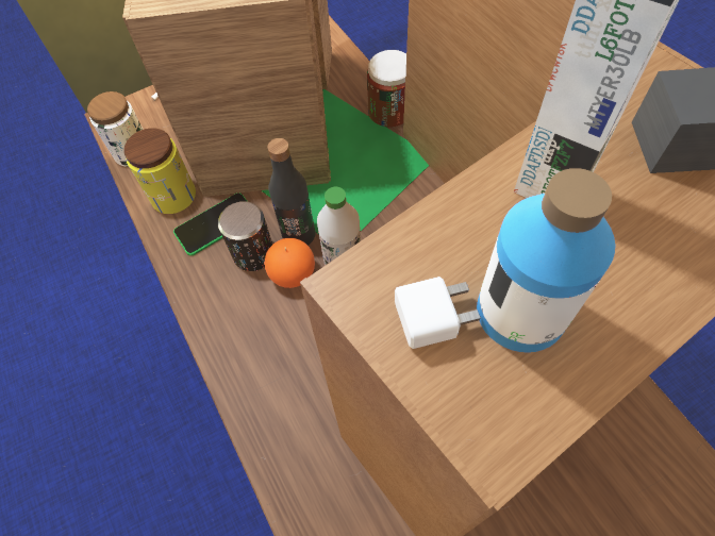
[request] distance camera the bottle at (337, 224)
Give it in cm.
[reply] About 83.2 cm
[request] distance camera the point at (114, 133)
Give it in cm.
[reply] About 102.5 cm
[request] distance camera the point at (352, 274)
Give it in cm.
[reply] About 42.3 cm
